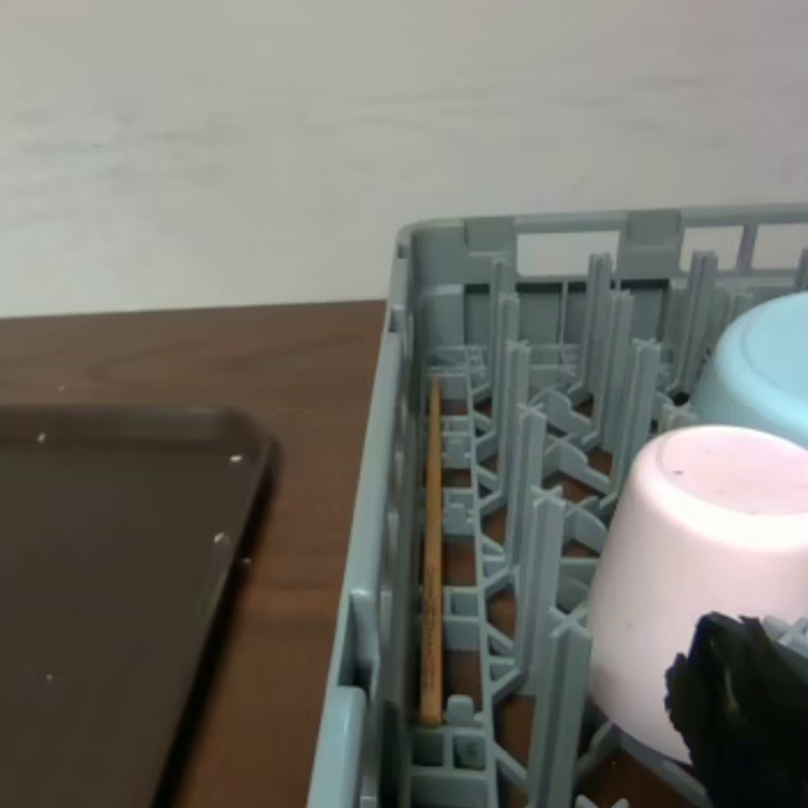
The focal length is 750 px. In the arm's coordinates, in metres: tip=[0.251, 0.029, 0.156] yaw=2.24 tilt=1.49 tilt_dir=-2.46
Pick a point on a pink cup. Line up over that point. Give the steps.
Pink cup: pixel (735, 515)
Spot straight below the gripper: below the image
Error right in the image ≈ 0.109 m
Error up in the image ≈ 0.095 m
Image right, in the arm's axes = (cos(yaw), sin(yaw)) = (cos(2.24), sin(2.24)) = (-0.620, 0.784)
Image up, in the arm's axes = (-sin(yaw), cos(yaw)) = (-0.784, -0.620)
Move = error right × image right + error up × image up = 0.109 × (-0.620, 0.784) + 0.095 × (-0.784, -0.620) = (-0.142, 0.027) m
New position = tip + move = (0.251, 0.029) + (-0.142, 0.027) = (0.109, 0.056) m
Length of the move = √((-0.142)² + 0.027²) = 0.145 m
Lined up to begin with (within 0.02 m)? 0.145 ≥ 0.02, so no
